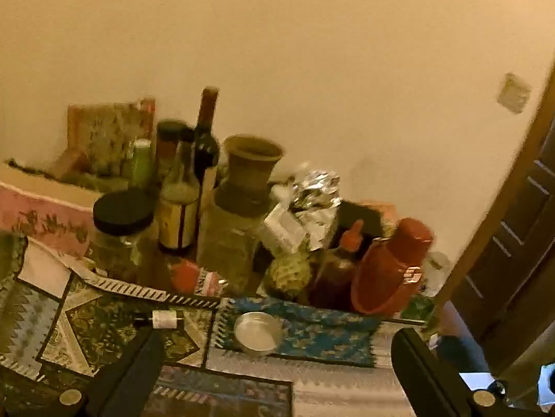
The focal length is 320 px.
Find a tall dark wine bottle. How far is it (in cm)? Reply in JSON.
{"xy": [205, 145], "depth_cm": 50.0}
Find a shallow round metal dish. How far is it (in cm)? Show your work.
Pixel: (259, 333)
Opposite edges: (234, 328), (283, 338)
Span in the image = sqrt((283 - 234)**2 + (338 - 328)**2) = 50 px
Real span ~ 7.4 cm
Depth = focal length * real span / span in the image = 320 * 7.4 / 50 = 47.4 cm
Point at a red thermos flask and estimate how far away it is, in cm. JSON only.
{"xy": [391, 270], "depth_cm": 44.4}
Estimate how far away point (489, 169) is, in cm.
67.3
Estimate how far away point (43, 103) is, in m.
0.540
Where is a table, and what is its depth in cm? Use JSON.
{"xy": [344, 405], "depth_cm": 39.0}
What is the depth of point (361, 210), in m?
0.538
